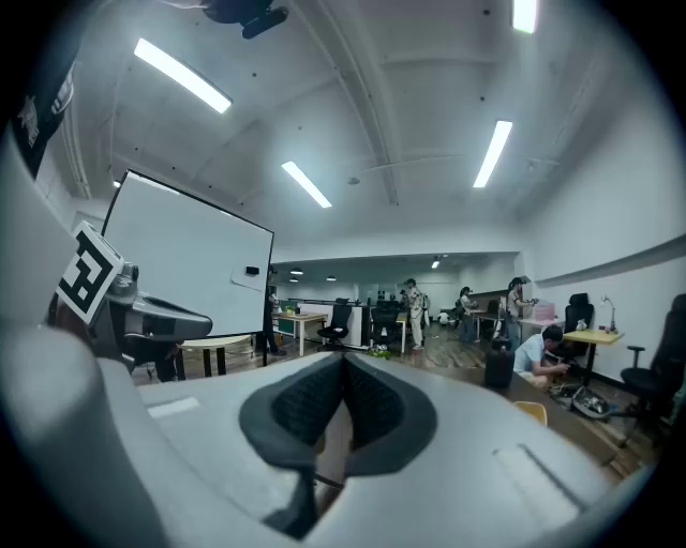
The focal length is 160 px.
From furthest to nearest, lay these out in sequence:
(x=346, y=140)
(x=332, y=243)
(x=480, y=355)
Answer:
(x=332, y=243)
(x=480, y=355)
(x=346, y=140)

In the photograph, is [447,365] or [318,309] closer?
[447,365]

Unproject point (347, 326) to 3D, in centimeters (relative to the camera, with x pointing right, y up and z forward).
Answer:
(3.6, -112.1, 344.4)

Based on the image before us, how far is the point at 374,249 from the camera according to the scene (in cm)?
352.6

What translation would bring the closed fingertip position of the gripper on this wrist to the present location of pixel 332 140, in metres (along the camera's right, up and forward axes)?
(-0.201, 2.162, 1.978)

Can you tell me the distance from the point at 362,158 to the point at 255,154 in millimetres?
1951

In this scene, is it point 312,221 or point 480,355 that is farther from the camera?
point 312,221

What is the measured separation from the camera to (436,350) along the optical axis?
3.125 m

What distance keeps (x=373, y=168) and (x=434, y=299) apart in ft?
15.548

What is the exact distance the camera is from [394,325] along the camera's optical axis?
9.590ft

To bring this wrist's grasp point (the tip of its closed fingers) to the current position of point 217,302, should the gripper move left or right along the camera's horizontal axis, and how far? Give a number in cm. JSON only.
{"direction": "left", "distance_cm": 84.0}

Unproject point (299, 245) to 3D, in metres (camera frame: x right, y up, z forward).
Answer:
(-1.283, 0.834, 4.319)

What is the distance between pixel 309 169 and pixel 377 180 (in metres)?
1.346

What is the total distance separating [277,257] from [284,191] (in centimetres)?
196.8

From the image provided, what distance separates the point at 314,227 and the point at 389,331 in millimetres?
3151

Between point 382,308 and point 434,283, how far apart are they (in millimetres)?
3399

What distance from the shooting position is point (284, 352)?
113.99 inches

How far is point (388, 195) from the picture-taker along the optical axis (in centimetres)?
319.1

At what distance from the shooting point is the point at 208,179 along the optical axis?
2769 mm

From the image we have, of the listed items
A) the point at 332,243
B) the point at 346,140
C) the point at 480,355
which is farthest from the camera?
the point at 332,243

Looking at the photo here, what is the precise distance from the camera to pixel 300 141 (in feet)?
6.913

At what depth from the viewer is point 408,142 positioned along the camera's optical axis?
191.8cm

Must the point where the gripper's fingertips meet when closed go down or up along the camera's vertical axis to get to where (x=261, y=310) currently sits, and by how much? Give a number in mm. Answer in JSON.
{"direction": "down", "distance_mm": 232}

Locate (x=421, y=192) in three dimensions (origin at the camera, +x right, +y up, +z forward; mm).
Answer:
(1585, 1761, 2995)

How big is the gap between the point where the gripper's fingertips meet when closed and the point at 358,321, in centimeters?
341.1

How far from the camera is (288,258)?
4.423m
